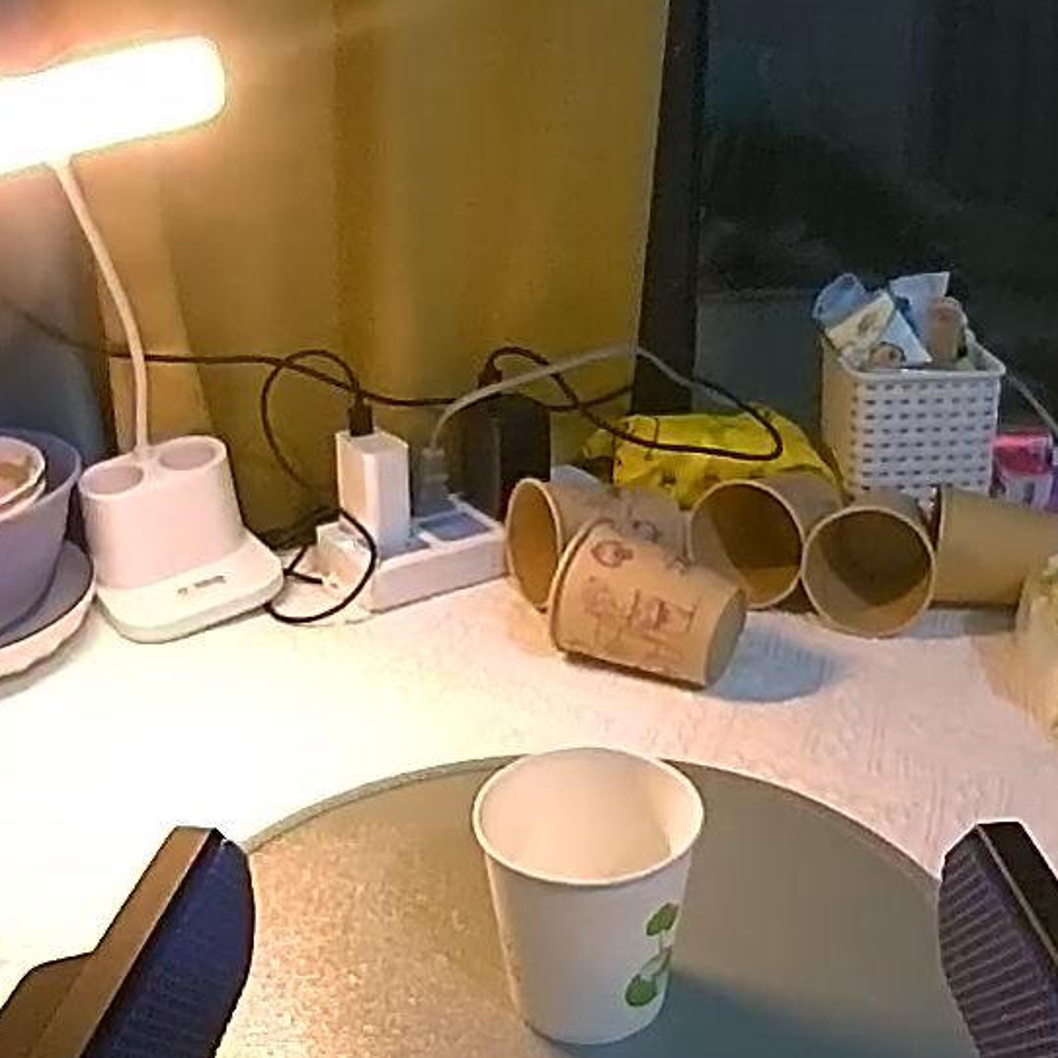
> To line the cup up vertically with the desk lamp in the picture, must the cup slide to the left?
yes
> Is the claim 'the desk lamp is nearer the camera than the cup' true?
no
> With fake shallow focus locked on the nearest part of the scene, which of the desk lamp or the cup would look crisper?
the cup
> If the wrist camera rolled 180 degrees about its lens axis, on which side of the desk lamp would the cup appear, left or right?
left
